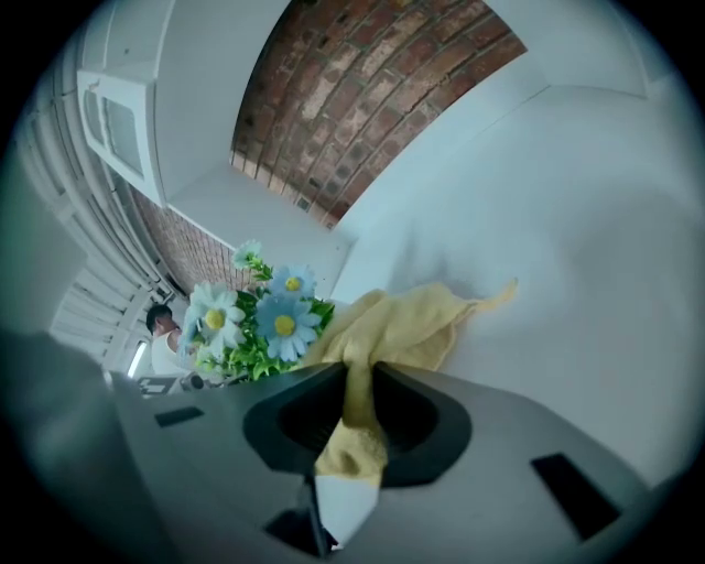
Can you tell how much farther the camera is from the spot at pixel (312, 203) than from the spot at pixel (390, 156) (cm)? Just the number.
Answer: 16.7
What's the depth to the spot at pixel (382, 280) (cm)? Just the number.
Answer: 26.9
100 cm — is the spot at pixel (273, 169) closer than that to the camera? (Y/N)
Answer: Y
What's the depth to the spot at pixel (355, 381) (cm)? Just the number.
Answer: 9.8
